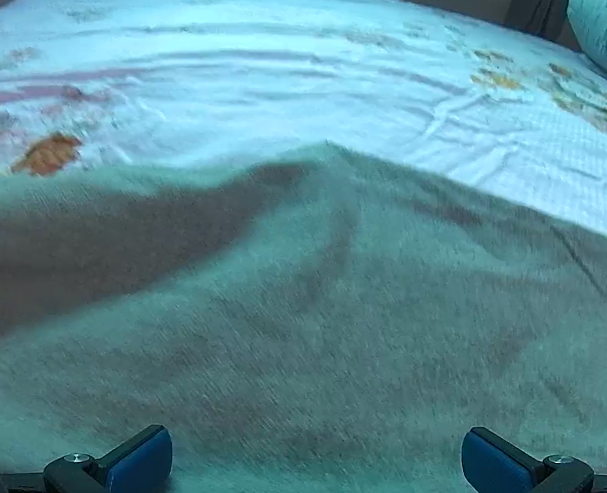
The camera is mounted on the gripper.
[request] Work out whether point (x=256, y=67) or point (x=415, y=222) is the more distant one.
[reply] point (x=256, y=67)
[request] what is distance of point (x=63, y=103) to the camera
[reply] 0.40 m
[request] how far between point (x=69, y=365) and point (x=251, y=437)
[reply] 0.08 m
[request] How far from point (x=415, y=222) is point (x=63, y=103)?
[reply] 0.35 m
[request] Point (x=43, y=221) and point (x=557, y=440): which of them is farther from the lens?
[reply] point (x=43, y=221)
[request] Looking at this photo, what's the depth of point (x=251, y=437)?
[reply] 0.16 m
